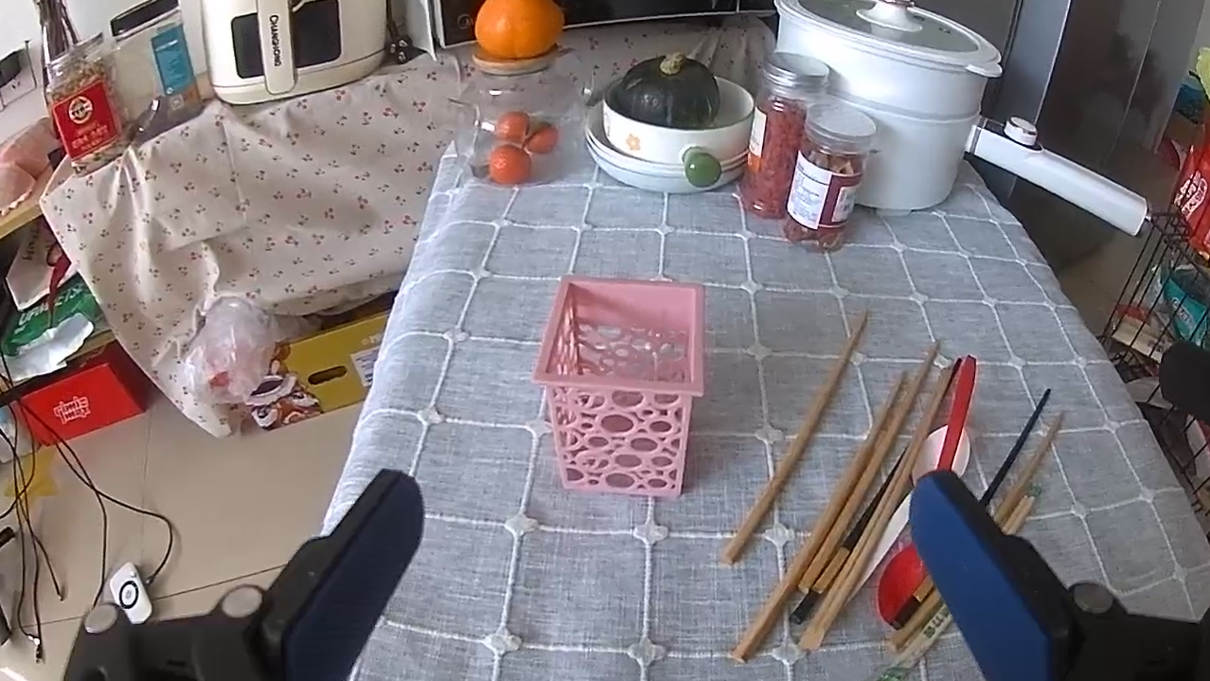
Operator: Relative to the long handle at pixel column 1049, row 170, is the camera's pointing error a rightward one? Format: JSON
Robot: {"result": "no"}
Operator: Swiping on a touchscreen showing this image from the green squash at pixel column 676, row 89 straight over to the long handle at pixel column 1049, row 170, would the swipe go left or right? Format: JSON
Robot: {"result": "right"}
